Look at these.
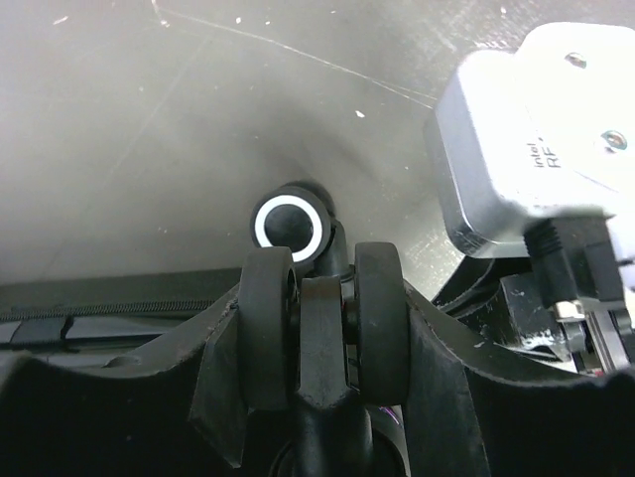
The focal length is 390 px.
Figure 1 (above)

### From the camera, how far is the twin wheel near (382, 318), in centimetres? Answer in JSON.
{"value_cm": 11.0}

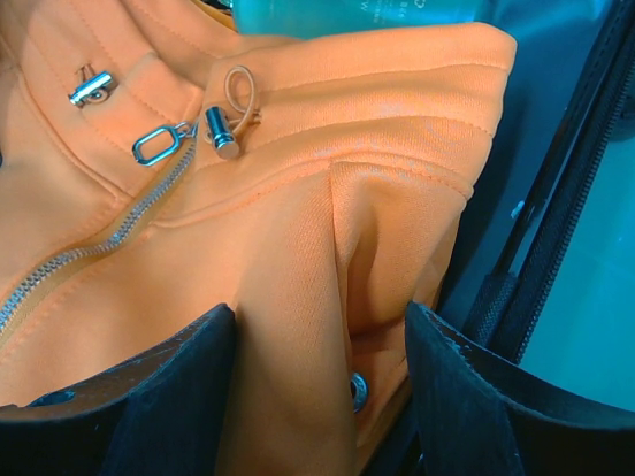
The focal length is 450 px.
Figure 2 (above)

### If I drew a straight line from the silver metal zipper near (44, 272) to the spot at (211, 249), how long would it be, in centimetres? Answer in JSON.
{"value_cm": 7.4}

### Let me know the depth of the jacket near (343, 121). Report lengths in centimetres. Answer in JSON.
{"value_cm": 15.3}

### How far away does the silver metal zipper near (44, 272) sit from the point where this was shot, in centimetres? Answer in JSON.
{"value_cm": 18.0}

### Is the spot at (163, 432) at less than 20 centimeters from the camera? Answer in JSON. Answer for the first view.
{"value": true}

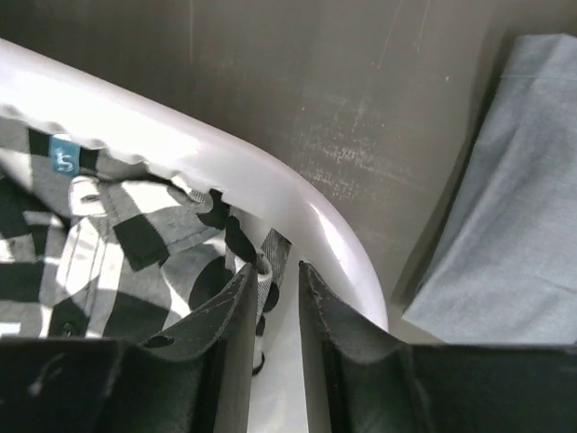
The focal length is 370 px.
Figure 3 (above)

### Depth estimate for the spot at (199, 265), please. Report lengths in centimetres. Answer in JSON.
{"value_cm": 23.6}

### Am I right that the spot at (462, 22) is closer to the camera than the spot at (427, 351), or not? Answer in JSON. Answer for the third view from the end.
{"value": false}

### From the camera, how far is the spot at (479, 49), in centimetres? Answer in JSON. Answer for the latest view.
{"value_cm": 24.8}

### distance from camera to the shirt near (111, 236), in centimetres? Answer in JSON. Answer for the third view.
{"value_cm": 23.5}

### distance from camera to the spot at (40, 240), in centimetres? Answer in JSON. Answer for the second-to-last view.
{"value_cm": 19.1}

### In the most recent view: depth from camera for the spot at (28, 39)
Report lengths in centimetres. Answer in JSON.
{"value_cm": 22.1}

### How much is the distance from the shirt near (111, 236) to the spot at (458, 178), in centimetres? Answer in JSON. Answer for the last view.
{"value_cm": 25.1}

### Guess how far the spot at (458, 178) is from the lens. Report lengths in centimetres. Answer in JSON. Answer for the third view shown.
{"value_cm": 27.6}

